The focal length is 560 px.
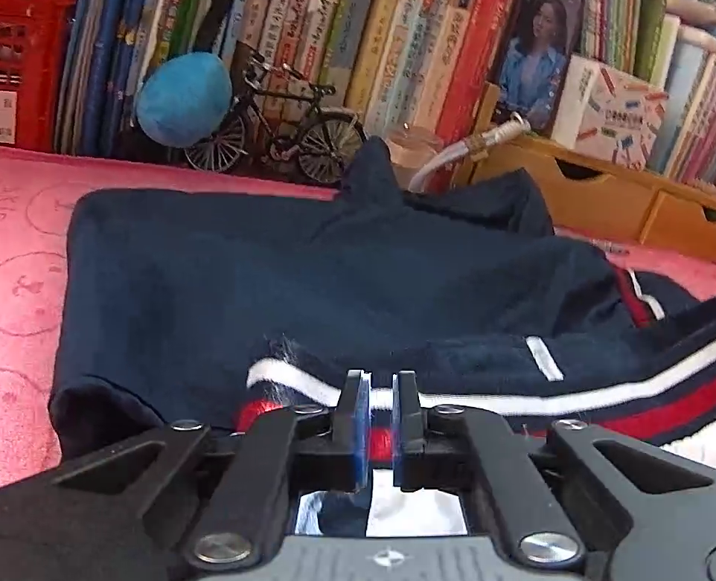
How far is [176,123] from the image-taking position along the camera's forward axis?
374 millimetres

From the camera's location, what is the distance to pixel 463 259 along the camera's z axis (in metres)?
0.340

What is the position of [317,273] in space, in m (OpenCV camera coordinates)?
(-0.021, -0.009, 0.294)

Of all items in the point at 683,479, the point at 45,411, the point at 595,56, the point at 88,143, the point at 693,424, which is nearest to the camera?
the point at 683,479

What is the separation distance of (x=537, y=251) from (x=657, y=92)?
0.300 m

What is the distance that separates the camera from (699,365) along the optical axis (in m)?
0.254

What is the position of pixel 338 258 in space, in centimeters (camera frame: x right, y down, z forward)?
(-1.1, -1.8, 31.5)

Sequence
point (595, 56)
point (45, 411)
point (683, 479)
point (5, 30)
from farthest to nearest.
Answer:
point (595, 56)
point (5, 30)
point (45, 411)
point (683, 479)

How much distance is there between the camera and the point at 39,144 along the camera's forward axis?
0.368 meters

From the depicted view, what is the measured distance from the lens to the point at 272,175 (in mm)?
467

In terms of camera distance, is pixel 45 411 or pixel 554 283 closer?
pixel 45 411

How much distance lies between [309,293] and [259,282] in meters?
0.025

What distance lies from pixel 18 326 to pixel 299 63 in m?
0.322

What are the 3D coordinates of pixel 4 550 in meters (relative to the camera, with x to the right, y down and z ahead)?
(-0.044, 0.033, 0.054)

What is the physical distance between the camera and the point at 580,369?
0.874 feet

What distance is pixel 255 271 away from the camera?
269 millimetres

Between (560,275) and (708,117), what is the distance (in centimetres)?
40.4

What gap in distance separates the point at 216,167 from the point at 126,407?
308 mm

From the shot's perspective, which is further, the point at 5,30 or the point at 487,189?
the point at 487,189

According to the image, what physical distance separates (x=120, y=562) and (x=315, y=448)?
0.149ft

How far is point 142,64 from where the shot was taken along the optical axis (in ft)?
1.245

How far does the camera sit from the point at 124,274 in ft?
0.777
